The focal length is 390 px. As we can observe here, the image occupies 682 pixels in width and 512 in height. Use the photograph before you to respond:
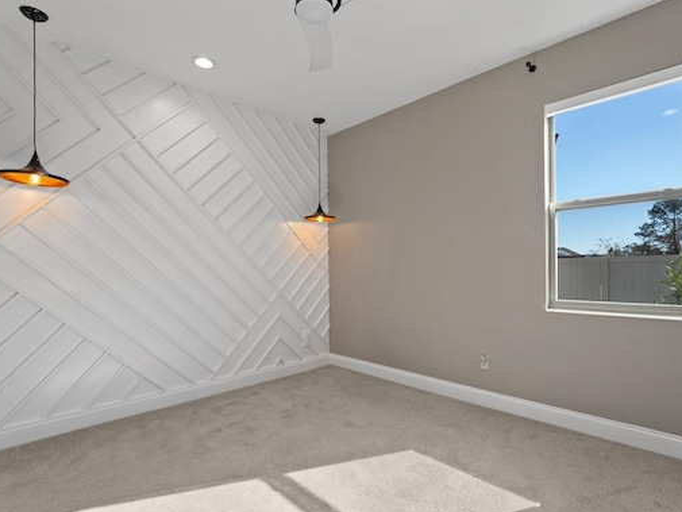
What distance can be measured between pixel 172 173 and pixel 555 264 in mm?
3164

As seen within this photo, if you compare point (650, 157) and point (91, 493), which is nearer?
point (91, 493)

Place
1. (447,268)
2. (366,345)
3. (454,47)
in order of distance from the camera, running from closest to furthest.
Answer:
(454,47) → (447,268) → (366,345)

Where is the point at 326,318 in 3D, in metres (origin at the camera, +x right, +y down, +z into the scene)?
(-0.17, 0.74, 4.55)

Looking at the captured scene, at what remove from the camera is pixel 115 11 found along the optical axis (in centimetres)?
247

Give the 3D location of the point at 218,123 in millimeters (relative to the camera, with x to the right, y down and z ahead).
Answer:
(-1131, -1219, 3631)

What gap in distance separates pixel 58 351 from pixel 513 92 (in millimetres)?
3873

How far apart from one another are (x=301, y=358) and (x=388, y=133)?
8.50 feet

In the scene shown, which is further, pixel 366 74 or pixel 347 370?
pixel 347 370

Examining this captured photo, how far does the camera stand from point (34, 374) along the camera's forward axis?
8.74ft

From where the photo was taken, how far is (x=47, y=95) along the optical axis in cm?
276

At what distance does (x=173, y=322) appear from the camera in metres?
3.32

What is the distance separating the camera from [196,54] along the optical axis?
9.64 ft

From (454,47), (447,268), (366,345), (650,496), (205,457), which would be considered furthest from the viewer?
(366,345)

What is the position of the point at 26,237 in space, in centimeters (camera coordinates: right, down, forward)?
(-210, -12, 265)

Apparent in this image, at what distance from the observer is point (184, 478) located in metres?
2.14

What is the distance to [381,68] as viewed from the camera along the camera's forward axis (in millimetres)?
3111

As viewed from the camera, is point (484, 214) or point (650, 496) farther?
point (484, 214)

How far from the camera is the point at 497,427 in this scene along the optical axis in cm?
272

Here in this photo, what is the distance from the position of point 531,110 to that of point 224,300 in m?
3.04

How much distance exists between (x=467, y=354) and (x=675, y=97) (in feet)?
7.44

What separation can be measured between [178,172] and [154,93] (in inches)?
25.3

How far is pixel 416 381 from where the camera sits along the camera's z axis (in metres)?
3.65
